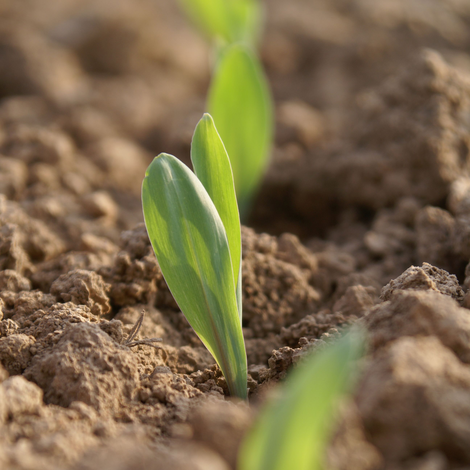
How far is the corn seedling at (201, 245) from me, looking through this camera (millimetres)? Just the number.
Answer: 116
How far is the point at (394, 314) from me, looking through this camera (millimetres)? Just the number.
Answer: 111
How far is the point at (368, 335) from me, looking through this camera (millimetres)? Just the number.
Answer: 111
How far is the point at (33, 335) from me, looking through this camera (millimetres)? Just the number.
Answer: 121
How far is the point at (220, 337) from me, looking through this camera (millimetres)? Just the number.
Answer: 121
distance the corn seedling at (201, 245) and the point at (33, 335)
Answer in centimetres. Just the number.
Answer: 3.3
